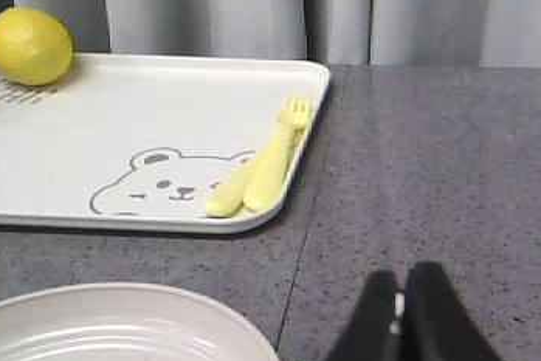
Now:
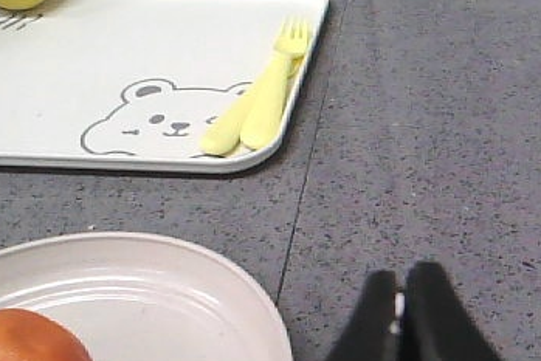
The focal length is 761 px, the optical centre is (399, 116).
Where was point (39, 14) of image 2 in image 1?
[54, 90]
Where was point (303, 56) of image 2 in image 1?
[304, 128]
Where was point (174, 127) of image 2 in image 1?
[180, 192]
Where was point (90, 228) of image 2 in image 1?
[97, 282]
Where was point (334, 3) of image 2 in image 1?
[334, 81]
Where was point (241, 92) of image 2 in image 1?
[244, 160]
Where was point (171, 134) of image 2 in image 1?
[176, 197]
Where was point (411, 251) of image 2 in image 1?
hidden
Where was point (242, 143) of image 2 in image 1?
[245, 206]
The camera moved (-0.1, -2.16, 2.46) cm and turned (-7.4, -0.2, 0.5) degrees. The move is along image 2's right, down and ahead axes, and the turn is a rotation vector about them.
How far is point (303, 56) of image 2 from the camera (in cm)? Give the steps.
Same point in image 1: (304, 128)
Lens distortion: small
Corrected for the turn = (304, 128) rotated by (7.4, 0.2, -0.5) degrees = (306, 30)
Disparity in y = 30 - 56 = -26 px
Pixels from centre = 30 - 116 = -86 px
Depth = (focal length × move down - pixels from centre × move ahead) / disparity = (761 × (-2.16) - (-86) × 2.46) / (-26) = (-1643.76 - (-211.56)) / (-26) = -1432.2 / (-26) = 55.1 cm
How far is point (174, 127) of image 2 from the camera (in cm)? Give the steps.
Same point in image 1: (180, 192)
Lens distortion: small
Corrected for the turn = (180, 192) rotated by (7.4, 0.2, -0.5) degrees = (184, 95)
Disparity in y = 95 - 127 = -32 px
Pixels from centre = 95 - 116 = -21 px
Depth = (focal length × move down - pixels from centre × move ahead) / disparity = (761 × (-2.16) - (-21) × 2.46) / (-32) = (-1643.76 - (-51.66)) / (-32) = -1592.1 / (-32) = 49.8 cm
